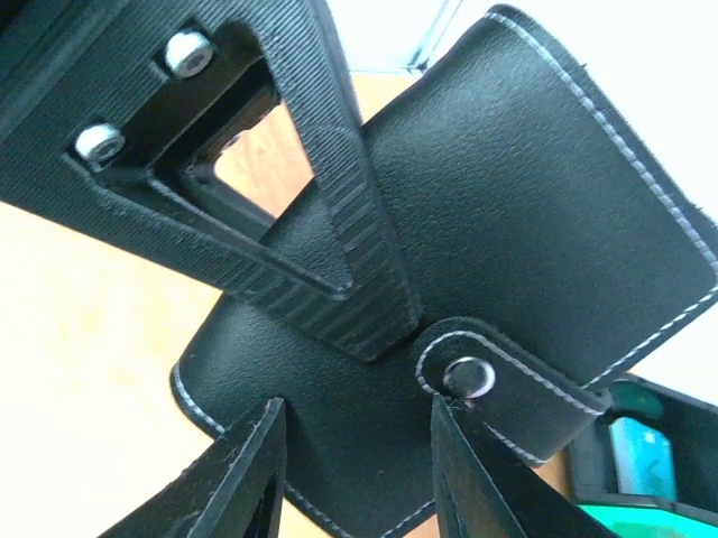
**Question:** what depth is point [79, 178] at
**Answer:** Approximately 7.4cm

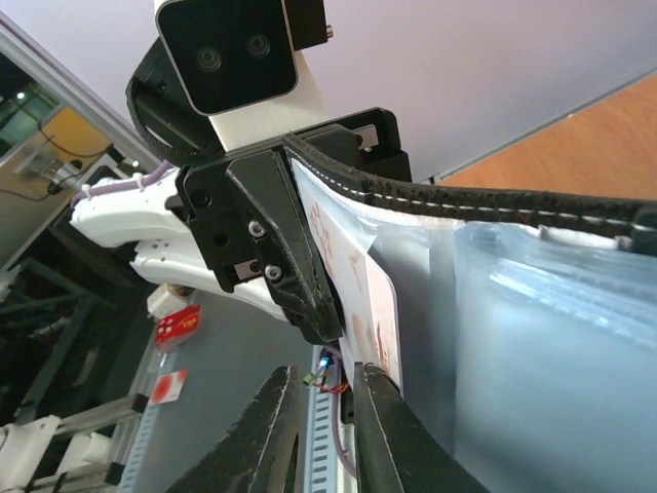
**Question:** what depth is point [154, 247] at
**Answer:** Approximately 45.3cm

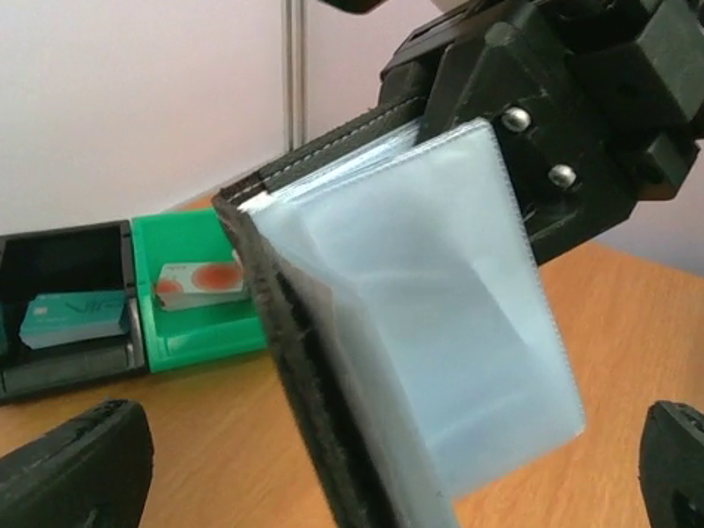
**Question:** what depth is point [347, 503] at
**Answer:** Approximately 9.4cm

